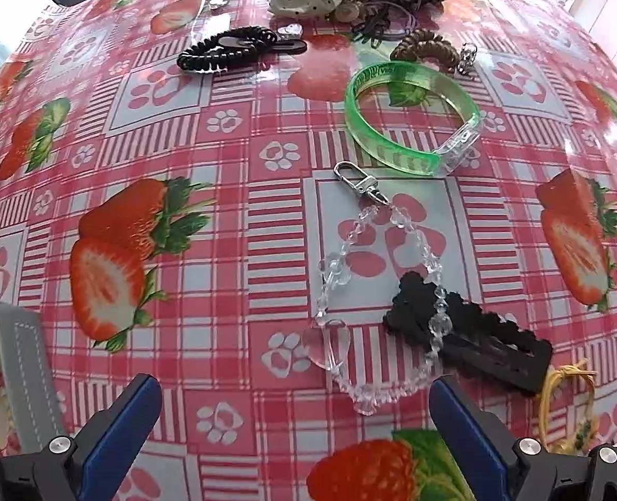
Prompt: Locate the black scalloped hair clip with one point. Write "absent" for anything that's not in the picture.
Response: (473, 340)

